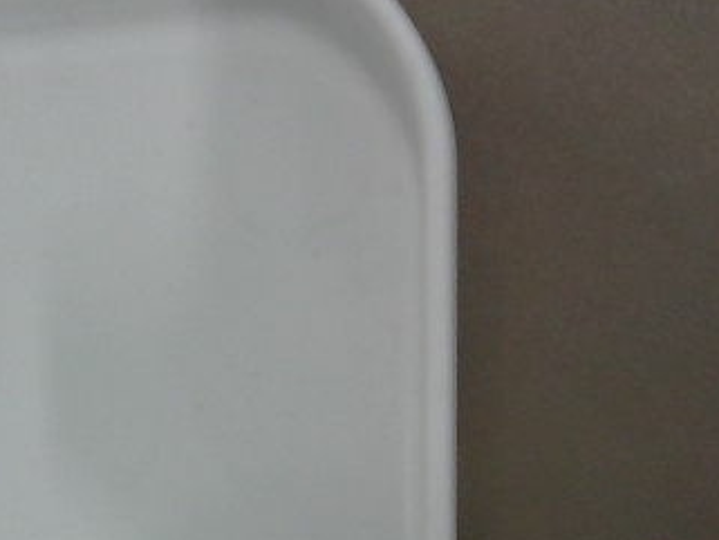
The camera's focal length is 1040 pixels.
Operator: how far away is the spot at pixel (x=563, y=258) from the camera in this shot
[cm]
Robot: 15.6 centimeters.
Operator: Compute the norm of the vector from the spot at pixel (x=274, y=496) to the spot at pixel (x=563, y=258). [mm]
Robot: 60 millimeters.
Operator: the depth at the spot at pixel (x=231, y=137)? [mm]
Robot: 172 millimeters.
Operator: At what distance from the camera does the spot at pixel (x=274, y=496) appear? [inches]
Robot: 6.6 inches.
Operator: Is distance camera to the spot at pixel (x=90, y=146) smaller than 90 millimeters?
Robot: No.
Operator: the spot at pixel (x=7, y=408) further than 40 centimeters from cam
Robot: No.
